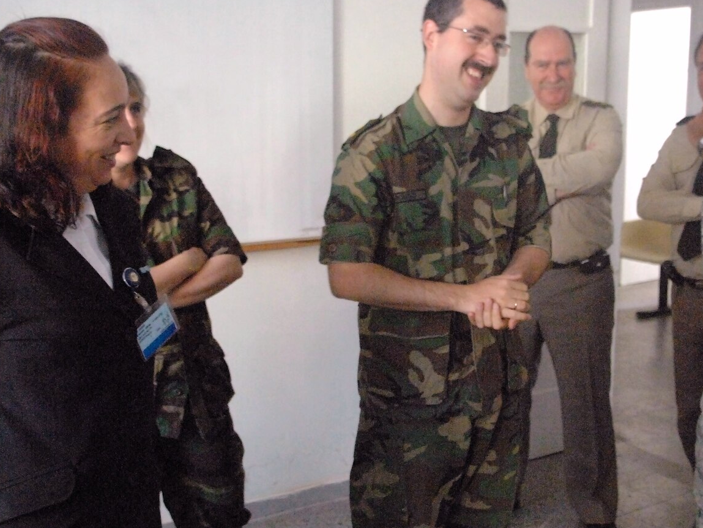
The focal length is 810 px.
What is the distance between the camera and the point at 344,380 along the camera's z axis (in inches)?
133

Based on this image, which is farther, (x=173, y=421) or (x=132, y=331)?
(x=173, y=421)

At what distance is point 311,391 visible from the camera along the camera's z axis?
3281 mm

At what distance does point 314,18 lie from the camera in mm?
3033

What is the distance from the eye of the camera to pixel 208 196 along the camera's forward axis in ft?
7.54

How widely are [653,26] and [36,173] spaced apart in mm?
8025

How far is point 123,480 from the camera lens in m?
1.30

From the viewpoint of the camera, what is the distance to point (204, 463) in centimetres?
214

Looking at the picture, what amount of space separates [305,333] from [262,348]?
19 centimetres

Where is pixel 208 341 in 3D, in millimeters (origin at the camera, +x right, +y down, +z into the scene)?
(-391, 211, 2221)

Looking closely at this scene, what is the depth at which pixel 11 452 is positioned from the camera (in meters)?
1.19

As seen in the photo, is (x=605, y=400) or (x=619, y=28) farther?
(x=619, y=28)

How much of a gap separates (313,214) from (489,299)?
154cm

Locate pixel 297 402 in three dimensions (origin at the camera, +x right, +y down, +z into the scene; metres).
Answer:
(-0.22, 0.55, 3.25)

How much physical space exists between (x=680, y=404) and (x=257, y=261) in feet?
5.20

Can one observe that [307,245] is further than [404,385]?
Yes

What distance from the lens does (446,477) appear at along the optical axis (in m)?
1.91

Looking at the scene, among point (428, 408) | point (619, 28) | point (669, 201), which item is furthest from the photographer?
point (619, 28)

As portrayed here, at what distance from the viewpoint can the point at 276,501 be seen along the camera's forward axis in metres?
3.24

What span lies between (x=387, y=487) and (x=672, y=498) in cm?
193

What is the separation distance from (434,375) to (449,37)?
798 millimetres

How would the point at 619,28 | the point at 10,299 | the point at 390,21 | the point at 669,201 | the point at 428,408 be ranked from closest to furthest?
the point at 10,299
the point at 428,408
the point at 669,201
the point at 390,21
the point at 619,28

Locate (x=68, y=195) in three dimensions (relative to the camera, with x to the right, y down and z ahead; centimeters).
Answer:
(-44, -11, 126)
